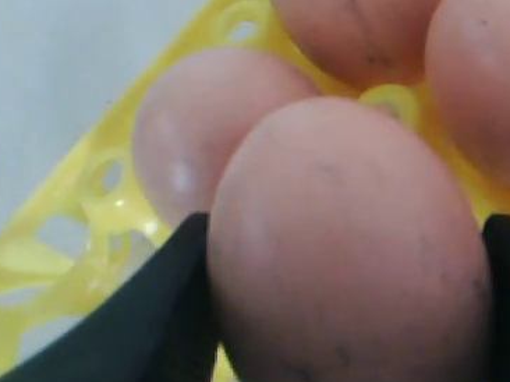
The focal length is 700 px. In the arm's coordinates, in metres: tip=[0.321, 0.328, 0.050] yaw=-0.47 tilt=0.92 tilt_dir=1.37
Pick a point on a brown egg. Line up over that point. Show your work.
Brown egg: at (347, 264)
Going straight down, the gripper lands at: (356, 279)
Error right in the picture ~ 0.009 m
Error up in the picture ~ -0.008 m (measured in the arm's xy plane; from this camera angle, the point appears above the landing spot)
Picture right, in the arm's axes = (cos(yaw), sin(yaw)) = (cos(-0.47), sin(-0.47)) = (0.892, -0.453)
Picture up, in the arm's axes = (-sin(yaw), cos(yaw)) = (0.453, 0.892)
Move = error right * picture right + error up * picture up = 0.009 * (0.892, -0.453) + (-0.008) * (0.453, 0.892) = (0.004, -0.011) m
Goal = tip + move = (0.321, 0.328) + (0.004, -0.011) = (0.325, 0.317) m
Distance to move = sqrt(0.004**2 + (-0.011)**2) = 0.012 m
Lined up before moving (within 0.02 m)? 0.012 < 0.02, so yes
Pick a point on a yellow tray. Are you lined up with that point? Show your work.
Yellow tray: at (67, 257)
Going straight down, the gripper lands at: (356, 279)
Error right in the picture ~ -0.093 m
Error up in the picture ~ 0.022 m
Picture right, in the arm's axes = (cos(yaw), sin(yaw)) = (cos(-0.47), sin(-0.47)) = (0.892, -0.453)
Picture up, in the arm's axes = (-sin(yaw), cos(yaw)) = (0.453, 0.892)
Move = error right * picture right + error up * picture up = -0.093 * (0.892, -0.453) + 0.022 * (0.453, 0.892) = (-0.073, 0.062) m
Goal = tip + move = (0.321, 0.328) + (-0.073, 0.062) = (0.248, 0.390) m
Distance to move = sqrt((-0.073)**2 + 0.062**2) = 0.096 m
Lined up (within 0.02 m)? 0.096 >= 0.02, so no
